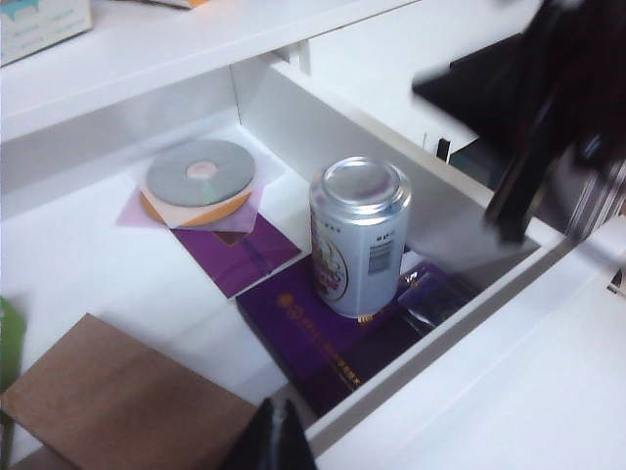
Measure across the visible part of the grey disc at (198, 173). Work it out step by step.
True size ≈ 11.7 cm
Endpoints: (148, 173), (253, 173)
Size in pixels = 253 - 148 = 105 px
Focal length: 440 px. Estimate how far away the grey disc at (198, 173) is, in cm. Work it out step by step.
Depth = focal length · true size / size in pixels = 440 · 11.7 / 105 = 49.0 cm
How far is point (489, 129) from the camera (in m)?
0.243
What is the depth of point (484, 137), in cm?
24.6
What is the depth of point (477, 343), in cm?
20.8
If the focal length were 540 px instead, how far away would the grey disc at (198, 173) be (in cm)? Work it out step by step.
Depth = focal length · true size / size in pixels = 540 · 11.7 / 105 = 60.2 cm
